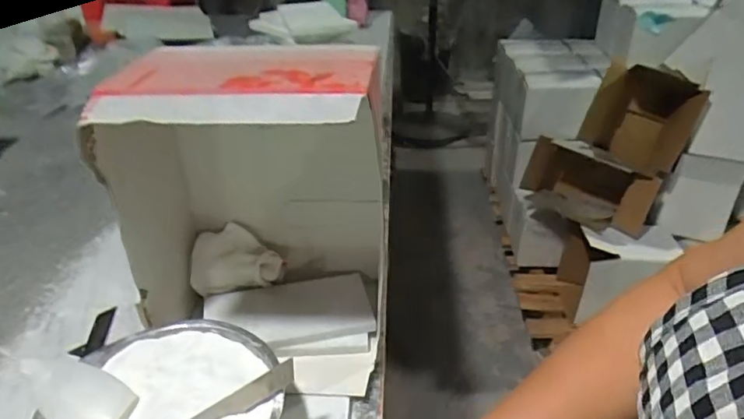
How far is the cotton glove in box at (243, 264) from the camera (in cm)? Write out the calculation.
Edges: (190, 261), (286, 262)
Actual size ≈ 9.2 cm
Apparent size = sqrt((286 - 190)^2 + (262 - 261)^2) = 96 px
Focal length ≈ 550 px
Distance = focal length * actual size / apparent size = 550 * 9.2 / 96 = 52.7 cm
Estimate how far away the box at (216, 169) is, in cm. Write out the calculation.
Edges: (304, 45), (304, 394)
Actual size ≈ 29.1 cm
Apparent size = 394 - 45 = 349 px
Distance = focal length * actual size / apparent size = 550 * 29.1 / 349 = 45.9 cm
